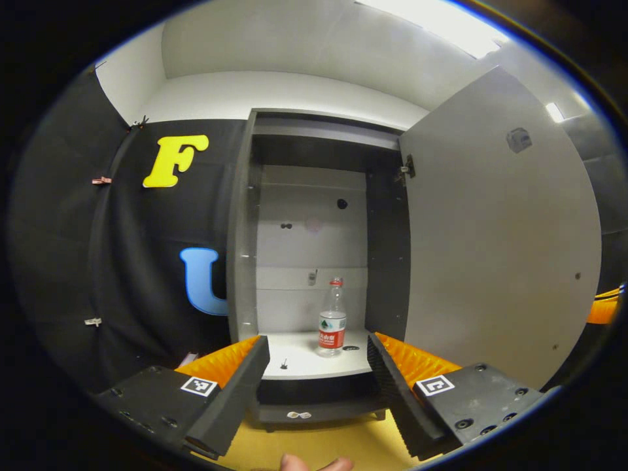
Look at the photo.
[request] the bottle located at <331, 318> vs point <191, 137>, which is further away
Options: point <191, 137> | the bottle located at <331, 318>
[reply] point <191, 137>
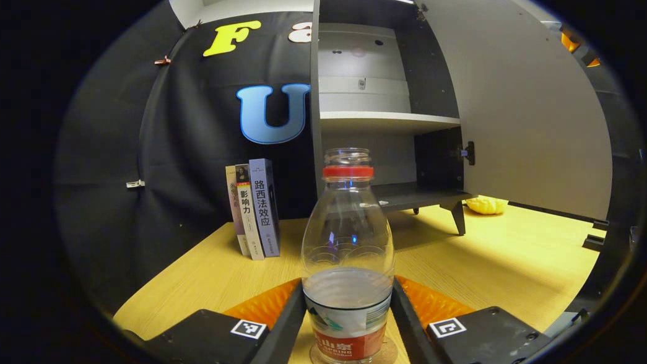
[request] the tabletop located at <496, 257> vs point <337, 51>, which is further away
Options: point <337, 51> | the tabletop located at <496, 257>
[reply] point <337, 51>
